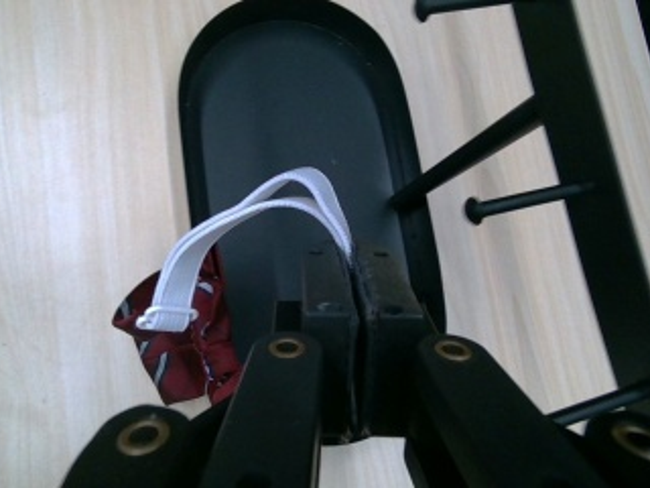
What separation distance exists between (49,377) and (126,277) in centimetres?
7.6

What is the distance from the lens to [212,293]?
0.910 feet

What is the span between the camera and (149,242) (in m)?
0.29

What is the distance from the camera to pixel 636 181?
0.13 m

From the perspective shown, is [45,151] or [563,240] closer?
[45,151]

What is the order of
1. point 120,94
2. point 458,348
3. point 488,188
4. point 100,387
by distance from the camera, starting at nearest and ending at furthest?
point 458,348, point 100,387, point 120,94, point 488,188

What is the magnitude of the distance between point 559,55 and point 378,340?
4.82 inches

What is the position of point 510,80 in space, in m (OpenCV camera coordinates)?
(0.151, -0.134, 0.369)

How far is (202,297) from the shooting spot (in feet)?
0.90

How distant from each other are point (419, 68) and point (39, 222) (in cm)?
29.8

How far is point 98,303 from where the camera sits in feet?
0.91

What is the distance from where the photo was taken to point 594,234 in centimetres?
14.7

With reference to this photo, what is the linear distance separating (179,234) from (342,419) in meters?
0.24

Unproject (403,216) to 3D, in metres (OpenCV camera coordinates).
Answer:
(0.056, -0.020, 0.325)

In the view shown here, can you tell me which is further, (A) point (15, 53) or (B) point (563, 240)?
(B) point (563, 240)

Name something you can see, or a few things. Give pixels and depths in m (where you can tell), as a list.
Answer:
- bow tie (173, 344)
- pegs (521, 200): 0.140 m

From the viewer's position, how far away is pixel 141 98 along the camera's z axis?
301 mm

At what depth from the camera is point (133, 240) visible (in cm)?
28.7
